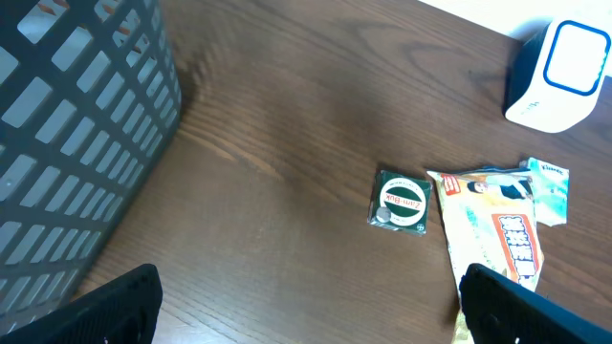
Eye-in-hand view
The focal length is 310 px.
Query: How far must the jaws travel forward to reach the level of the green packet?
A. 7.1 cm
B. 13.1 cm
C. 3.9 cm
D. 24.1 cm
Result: D.
